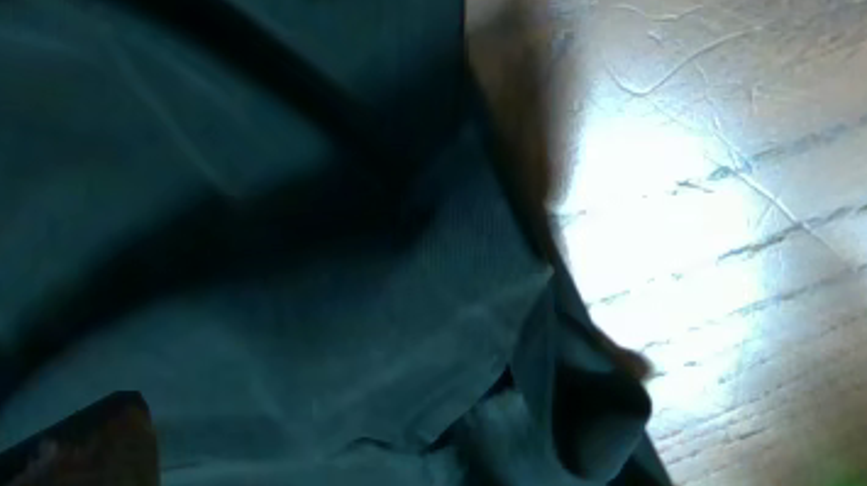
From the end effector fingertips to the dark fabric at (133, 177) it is 0.16 meters.
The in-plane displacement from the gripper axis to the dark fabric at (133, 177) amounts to 0.11 meters to the left and 0.02 meters down.
